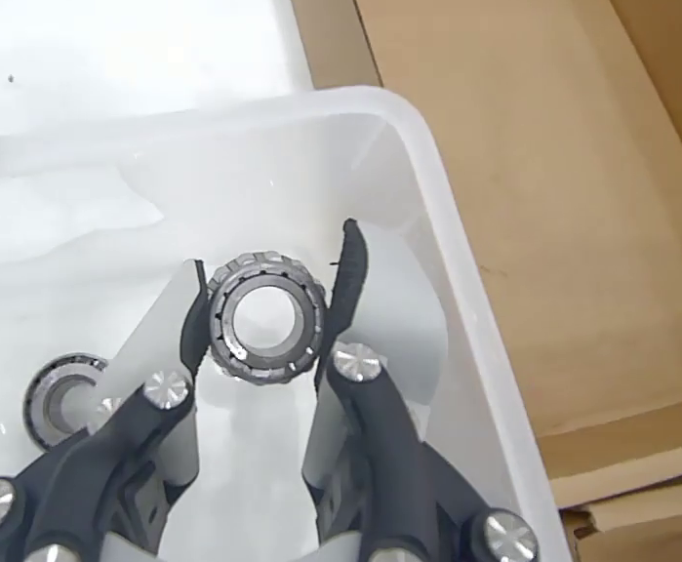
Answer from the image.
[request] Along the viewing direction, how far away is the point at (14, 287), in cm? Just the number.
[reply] 17.3
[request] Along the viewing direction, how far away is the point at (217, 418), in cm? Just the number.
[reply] 18.3
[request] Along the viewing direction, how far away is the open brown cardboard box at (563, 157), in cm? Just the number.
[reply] 25.5
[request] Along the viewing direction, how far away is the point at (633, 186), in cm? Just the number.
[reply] 26.0
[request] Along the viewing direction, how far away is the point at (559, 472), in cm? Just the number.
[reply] 14.8
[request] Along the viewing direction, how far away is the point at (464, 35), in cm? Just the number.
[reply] 26.3
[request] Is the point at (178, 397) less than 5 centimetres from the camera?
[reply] no
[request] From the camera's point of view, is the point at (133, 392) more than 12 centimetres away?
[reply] no
